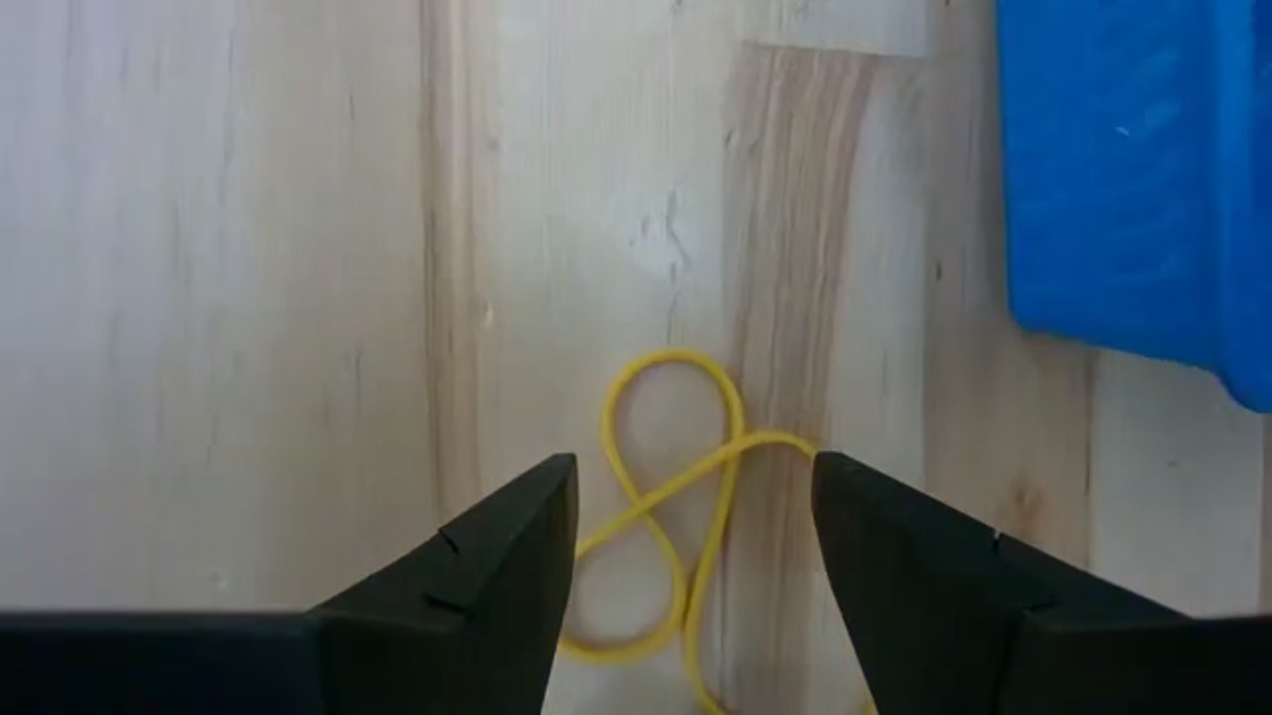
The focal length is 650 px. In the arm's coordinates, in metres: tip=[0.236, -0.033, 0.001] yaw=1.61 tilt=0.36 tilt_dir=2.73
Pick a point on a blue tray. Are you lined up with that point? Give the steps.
Blue tray: at (1141, 179)
Where the gripper would land: (691, 467)
Gap right in the picture ~ 0.063 m
Gap up in the picture ~ 0.048 m
Picture right, in the arm's axes = (cos(yaw), sin(yaw)) = (cos(1.61), sin(1.61)) = (-0.039, 0.999)
Picture up, in the arm's axes = (-sin(yaw), cos(yaw)) = (-0.999, -0.039)
Move = gap right * picture right + gap up * picture up = 0.063 * (-0.039, 0.999) + 0.048 * (-0.999, -0.039) = (-0.050, 0.061) m
Goal = tip + move = (0.236, -0.033) + (-0.050, 0.061) = (0.186, 0.028) m
Distance to move = sqrt((-0.050)**2 + 0.061**2) = 0.079 m
Lined up (within 0.02 m)? 0.079 >= 0.02, so no
